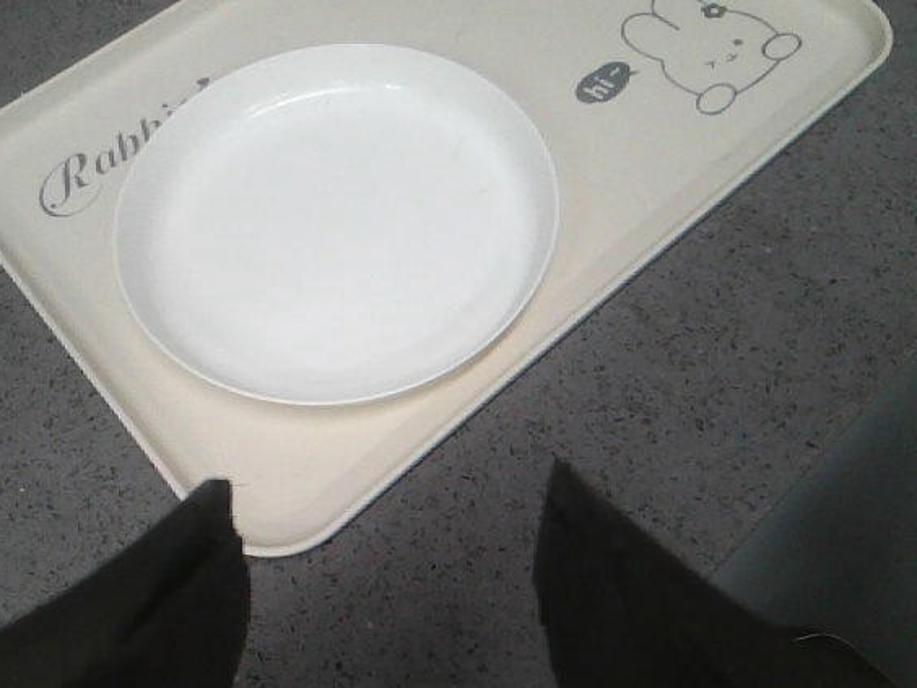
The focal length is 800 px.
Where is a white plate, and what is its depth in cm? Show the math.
Pixel: (337, 220)
Edge pixels: (115, 249), (556, 200)
Span in pixels = √((556 − 115)² + (249 − 200)²) = 444 px
Real span ≈ 18.3 cm
Depth = focal length × real span ÷ span in pixels = 800 × 18.3 ÷ 444 = 33.0 cm
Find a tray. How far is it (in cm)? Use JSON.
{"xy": [659, 101], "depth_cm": 36.5}
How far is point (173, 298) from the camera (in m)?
0.333
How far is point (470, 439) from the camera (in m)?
0.298
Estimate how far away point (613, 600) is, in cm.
9.2
